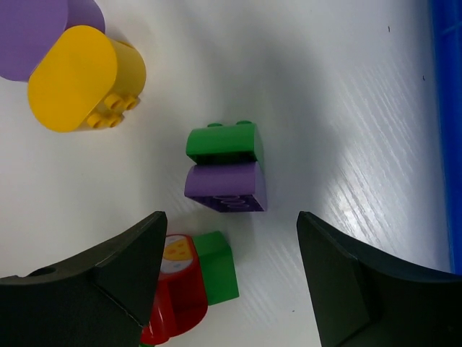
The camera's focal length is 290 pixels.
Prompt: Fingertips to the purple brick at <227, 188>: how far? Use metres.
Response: 0.029 m from the fingertips.

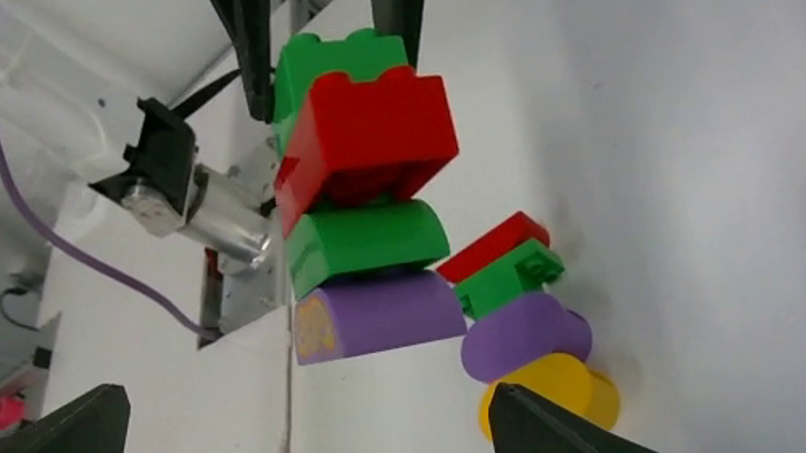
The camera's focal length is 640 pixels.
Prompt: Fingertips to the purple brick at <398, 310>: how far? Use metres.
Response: 0.030 m from the fingertips.

